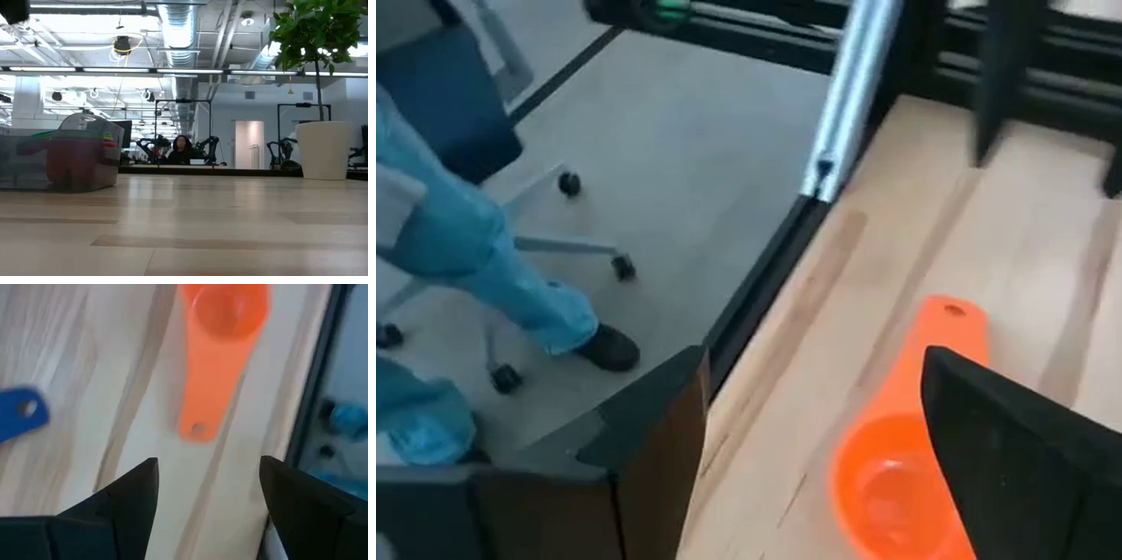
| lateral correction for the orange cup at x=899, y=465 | right |
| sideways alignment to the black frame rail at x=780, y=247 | left: 0.6 cm |
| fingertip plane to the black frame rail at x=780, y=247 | 17.5 cm |
